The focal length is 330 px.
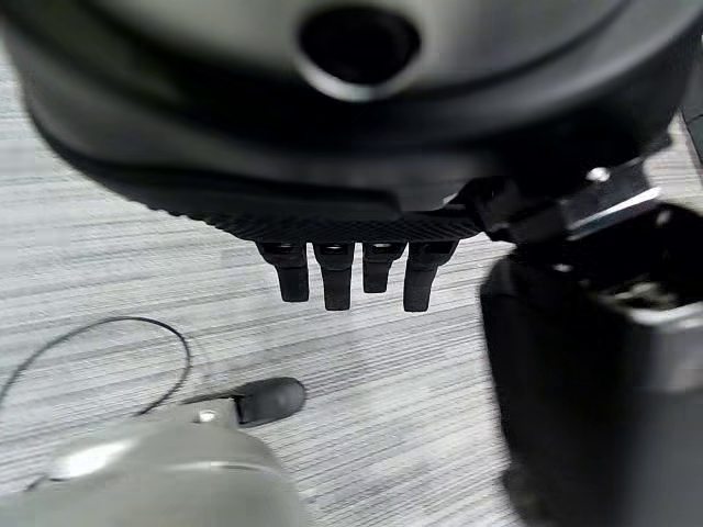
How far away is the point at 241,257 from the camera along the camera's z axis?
0.588m

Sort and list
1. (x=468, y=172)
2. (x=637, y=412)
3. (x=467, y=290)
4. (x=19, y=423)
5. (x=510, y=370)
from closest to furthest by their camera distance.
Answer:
(x=468, y=172) < (x=637, y=412) < (x=510, y=370) < (x=19, y=423) < (x=467, y=290)

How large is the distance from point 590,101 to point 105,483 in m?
0.309

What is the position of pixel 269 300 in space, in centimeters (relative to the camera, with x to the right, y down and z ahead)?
(-17.2, 4.2, 58.5)

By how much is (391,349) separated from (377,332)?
0.143ft

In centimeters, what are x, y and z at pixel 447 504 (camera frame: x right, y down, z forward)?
(14.7, 41.8, 61.1)

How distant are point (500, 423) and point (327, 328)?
0.498m

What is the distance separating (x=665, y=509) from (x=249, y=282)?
1.884 feet

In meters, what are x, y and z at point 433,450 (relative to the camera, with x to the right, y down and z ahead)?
(0.123, 0.325, 0.622)

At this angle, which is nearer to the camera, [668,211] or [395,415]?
[668,211]

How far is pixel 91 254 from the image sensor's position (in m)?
0.536

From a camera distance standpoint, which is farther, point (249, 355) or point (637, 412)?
point (249, 355)

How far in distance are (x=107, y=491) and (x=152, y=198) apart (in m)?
0.232

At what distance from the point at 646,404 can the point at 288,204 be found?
9.8 centimetres

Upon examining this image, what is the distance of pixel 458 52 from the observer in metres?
0.045

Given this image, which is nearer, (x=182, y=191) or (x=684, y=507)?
(x=182, y=191)

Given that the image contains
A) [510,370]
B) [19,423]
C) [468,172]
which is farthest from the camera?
[19,423]

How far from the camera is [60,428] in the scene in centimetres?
48.2

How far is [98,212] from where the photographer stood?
0.550 m

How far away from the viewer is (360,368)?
60.9 centimetres

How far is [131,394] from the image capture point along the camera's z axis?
51.2 centimetres

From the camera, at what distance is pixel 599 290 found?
2.50 inches

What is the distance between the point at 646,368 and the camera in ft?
0.260
